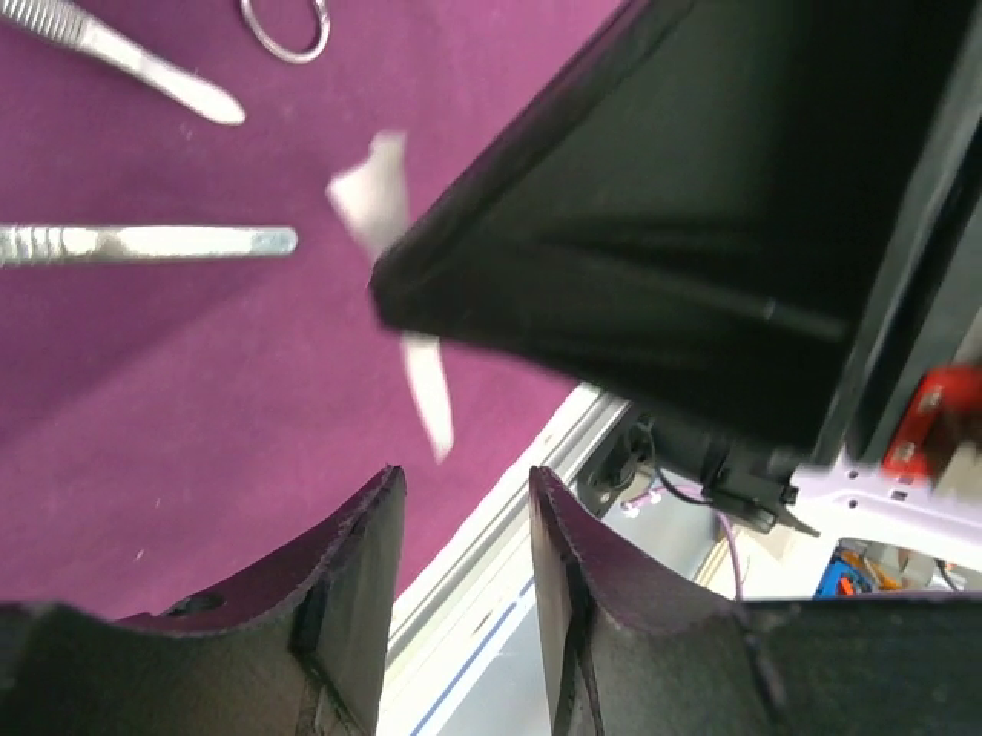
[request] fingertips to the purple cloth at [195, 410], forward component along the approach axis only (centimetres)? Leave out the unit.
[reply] 3.7
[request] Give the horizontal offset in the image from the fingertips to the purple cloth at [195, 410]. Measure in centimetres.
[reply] left: 8.8
